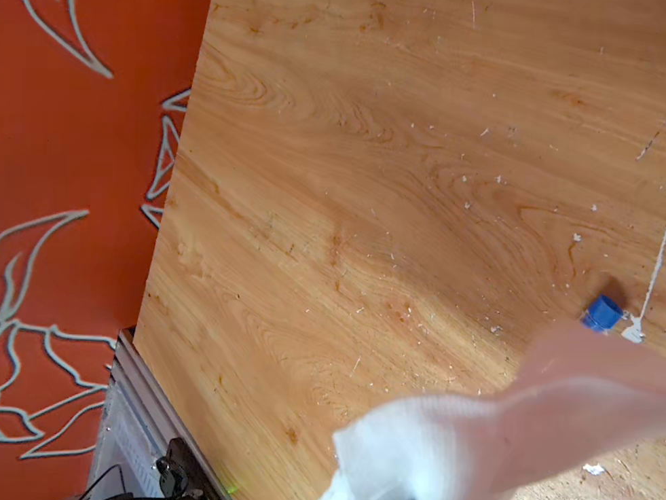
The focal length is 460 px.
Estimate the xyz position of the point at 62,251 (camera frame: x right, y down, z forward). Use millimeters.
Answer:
(-337, 4, 675)

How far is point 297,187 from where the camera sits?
450mm

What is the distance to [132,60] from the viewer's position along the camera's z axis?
631 millimetres

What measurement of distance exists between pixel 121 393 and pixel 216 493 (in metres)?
0.282

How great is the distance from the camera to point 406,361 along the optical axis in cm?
33.8

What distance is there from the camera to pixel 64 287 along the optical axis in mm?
693

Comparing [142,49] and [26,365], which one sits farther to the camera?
[26,365]

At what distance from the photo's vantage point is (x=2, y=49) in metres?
0.566

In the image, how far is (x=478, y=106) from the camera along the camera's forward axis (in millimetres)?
303

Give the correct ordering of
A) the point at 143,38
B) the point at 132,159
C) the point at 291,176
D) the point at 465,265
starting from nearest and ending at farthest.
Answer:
the point at 465,265, the point at 291,176, the point at 143,38, the point at 132,159

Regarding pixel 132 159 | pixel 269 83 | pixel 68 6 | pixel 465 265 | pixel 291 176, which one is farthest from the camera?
pixel 132 159

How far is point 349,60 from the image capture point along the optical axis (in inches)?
15.93

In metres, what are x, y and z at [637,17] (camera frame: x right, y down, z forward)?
(0.168, -0.120, 0.228)

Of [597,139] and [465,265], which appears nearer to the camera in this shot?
[597,139]

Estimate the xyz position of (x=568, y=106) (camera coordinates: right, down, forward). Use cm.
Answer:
(14.2, -8.1, 25.4)

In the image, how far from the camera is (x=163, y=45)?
642 mm

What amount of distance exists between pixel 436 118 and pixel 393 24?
9.0 centimetres

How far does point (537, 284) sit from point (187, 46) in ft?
1.852

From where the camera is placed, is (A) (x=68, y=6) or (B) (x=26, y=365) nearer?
(A) (x=68, y=6)

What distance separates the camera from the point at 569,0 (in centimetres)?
25.8

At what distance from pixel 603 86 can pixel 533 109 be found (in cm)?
4.3

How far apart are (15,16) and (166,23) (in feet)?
0.482

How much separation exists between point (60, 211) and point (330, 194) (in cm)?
41.0
